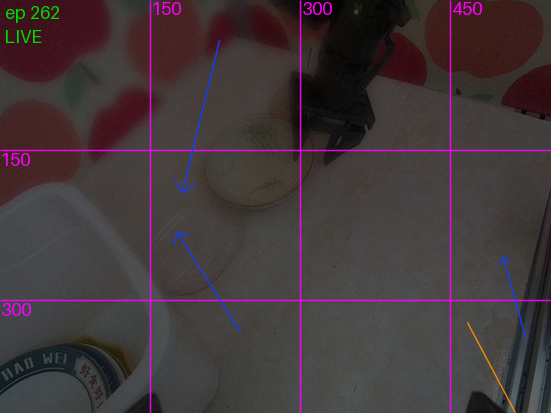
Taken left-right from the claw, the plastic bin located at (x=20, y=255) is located 29 cm to the left.
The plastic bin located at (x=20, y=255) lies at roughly 31 cm from the camera.
